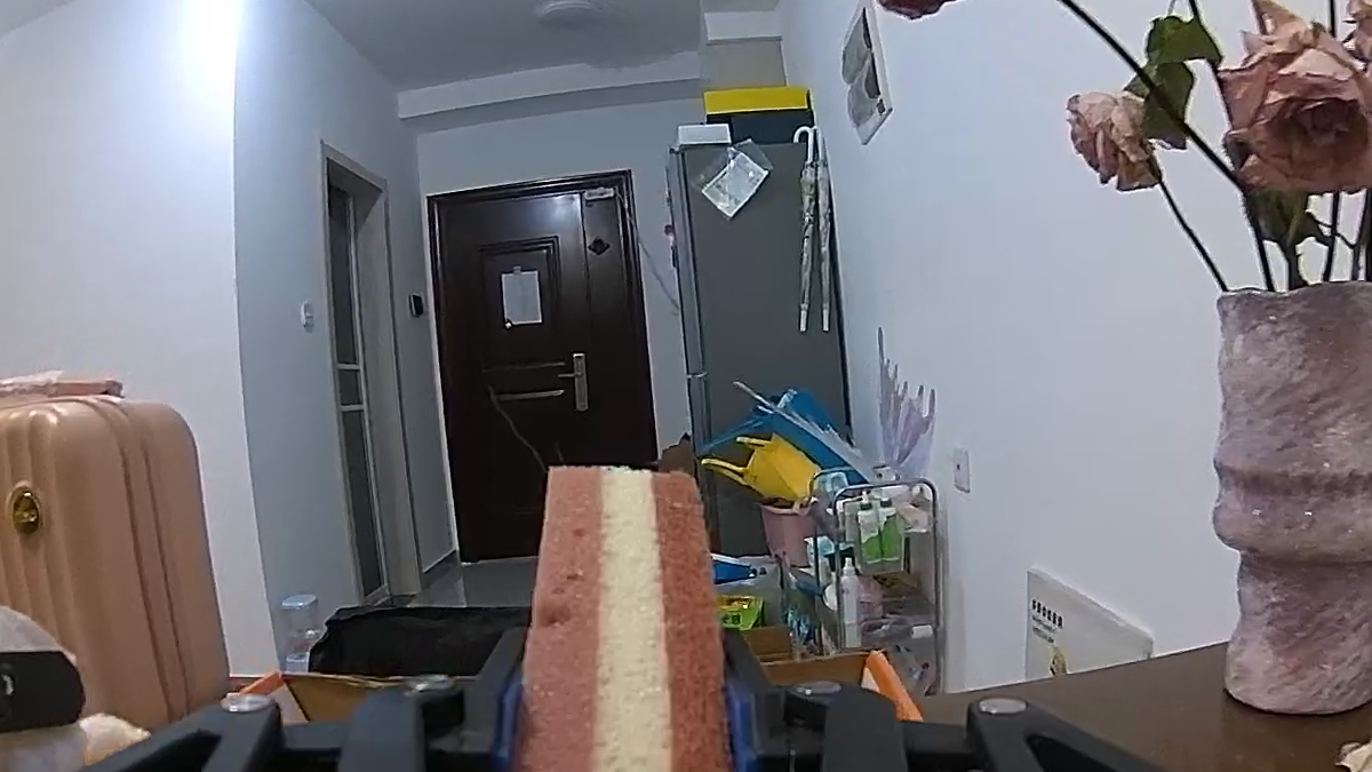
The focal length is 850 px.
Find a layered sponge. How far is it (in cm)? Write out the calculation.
Location: (623, 653)
Endpoints: (523, 673), (724, 673)
Size in pixels = 724 - 523 = 201 px
Real size ~ 2.8 cm
Depth = focal length * real size / size in pixels = 850 * 2.8 / 201 = 11.8 cm
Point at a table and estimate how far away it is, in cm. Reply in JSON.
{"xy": [1138, 722], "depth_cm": 40.5}
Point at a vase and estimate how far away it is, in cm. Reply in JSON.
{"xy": [1315, 504], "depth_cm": 33.7}
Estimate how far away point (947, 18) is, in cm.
141.1
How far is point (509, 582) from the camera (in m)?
4.478
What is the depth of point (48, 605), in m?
0.392
